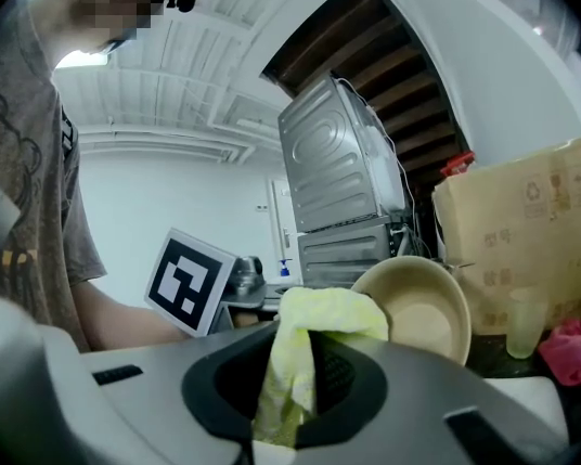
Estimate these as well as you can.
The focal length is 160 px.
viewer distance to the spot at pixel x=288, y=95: 135.7 cm
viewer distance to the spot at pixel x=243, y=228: 228.7 cm
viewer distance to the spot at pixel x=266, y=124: 179.0 cm
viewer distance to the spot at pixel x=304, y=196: 86.1 cm
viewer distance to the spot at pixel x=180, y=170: 183.5 cm
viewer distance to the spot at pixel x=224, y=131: 179.5 cm
